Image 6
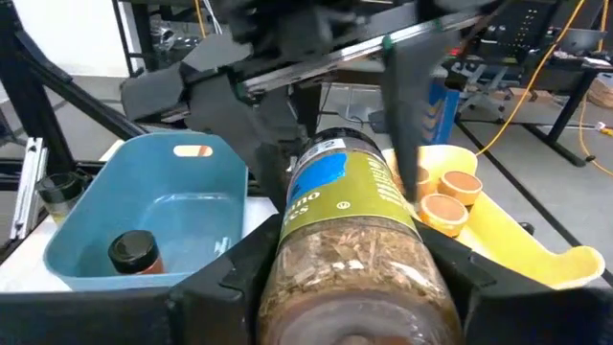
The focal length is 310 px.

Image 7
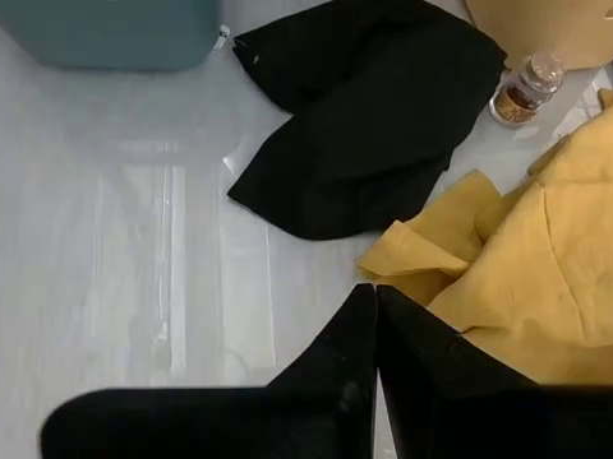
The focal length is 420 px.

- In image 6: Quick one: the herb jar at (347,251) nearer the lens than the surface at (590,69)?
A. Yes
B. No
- A
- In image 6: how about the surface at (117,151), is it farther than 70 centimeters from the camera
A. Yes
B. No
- B
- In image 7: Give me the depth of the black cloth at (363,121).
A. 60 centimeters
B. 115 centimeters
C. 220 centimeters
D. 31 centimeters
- D
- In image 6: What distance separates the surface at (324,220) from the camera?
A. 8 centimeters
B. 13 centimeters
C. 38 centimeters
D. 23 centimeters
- A
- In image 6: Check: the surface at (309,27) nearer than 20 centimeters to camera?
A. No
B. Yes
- B
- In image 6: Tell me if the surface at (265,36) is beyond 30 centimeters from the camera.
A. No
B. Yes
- A
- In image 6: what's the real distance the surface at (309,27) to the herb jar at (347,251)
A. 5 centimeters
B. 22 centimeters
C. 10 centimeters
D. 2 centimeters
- C
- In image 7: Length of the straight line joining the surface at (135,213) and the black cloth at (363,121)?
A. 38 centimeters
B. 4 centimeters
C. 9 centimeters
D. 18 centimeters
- D
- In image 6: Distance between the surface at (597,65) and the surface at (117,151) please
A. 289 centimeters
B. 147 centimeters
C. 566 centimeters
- A
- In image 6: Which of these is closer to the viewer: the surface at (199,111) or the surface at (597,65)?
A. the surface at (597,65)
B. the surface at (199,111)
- B
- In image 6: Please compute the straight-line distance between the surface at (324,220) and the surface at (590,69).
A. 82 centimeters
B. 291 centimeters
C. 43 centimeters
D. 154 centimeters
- B
